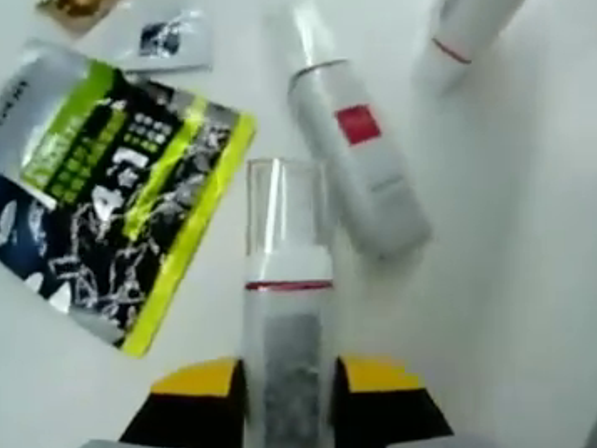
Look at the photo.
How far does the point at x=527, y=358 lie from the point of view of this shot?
Around 6.1 inches.
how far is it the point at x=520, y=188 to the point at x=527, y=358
Around 3.7 inches.
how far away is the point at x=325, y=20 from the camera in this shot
Around 7.0 inches.
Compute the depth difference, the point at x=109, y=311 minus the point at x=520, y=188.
Around -1.6 inches.
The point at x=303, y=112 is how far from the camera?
Around 5.5 inches.
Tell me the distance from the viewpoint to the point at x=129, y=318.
Around 5.3 inches.
